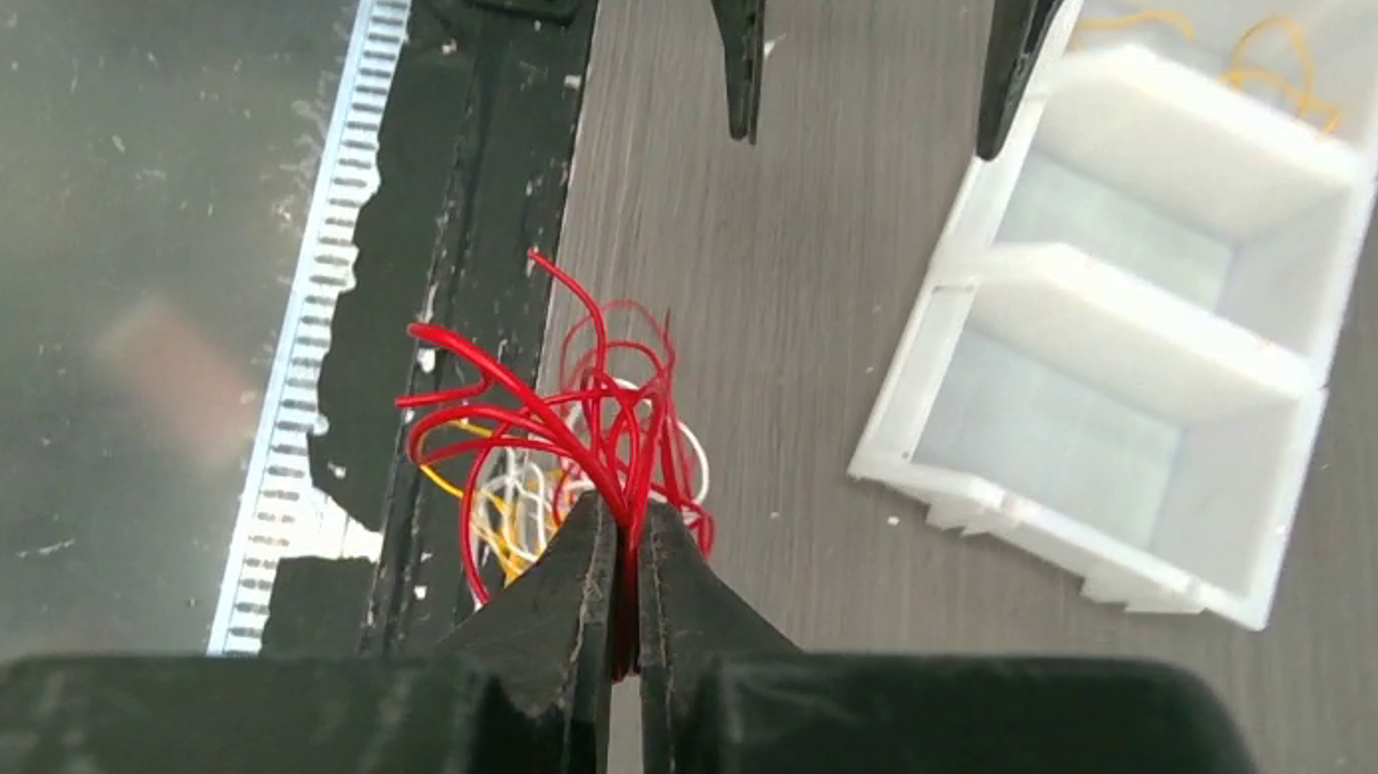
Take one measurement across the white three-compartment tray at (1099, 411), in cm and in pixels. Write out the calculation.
True span ≈ 19.1 cm
Edge pixels: (955, 205), (1345, 309)
Span in the image = √((1345 − 955)² + (309 − 205)²) = 404 px
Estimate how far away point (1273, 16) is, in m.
0.485
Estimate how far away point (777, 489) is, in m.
0.438
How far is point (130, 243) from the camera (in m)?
0.428
